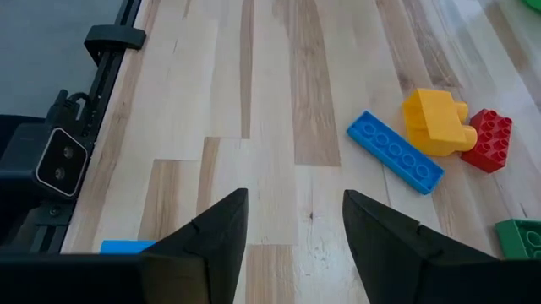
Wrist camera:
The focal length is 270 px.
Question: Which of the blue block at [414, 167] or the yellow block at [434, 114] survives longer if the picture is cropped downward from its top?
Answer: The blue block

Question: Was the camera aimed too far right to have the red block at [485, 156] centred?
Answer: No

